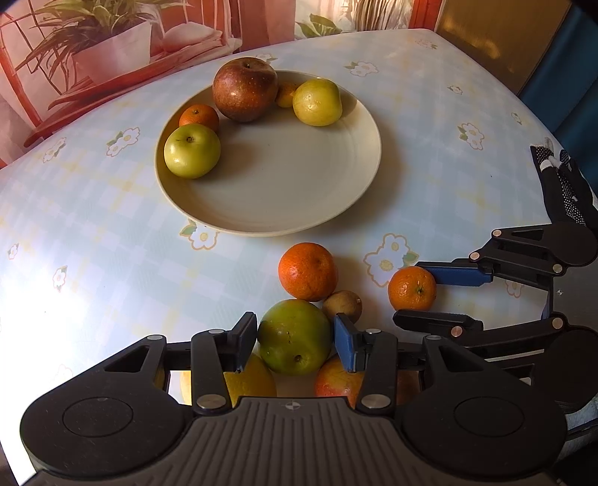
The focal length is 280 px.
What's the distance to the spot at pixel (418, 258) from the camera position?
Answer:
8.3 inches
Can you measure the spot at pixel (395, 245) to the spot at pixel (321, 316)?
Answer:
3.9 inches
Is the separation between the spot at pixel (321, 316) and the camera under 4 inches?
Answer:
Nope
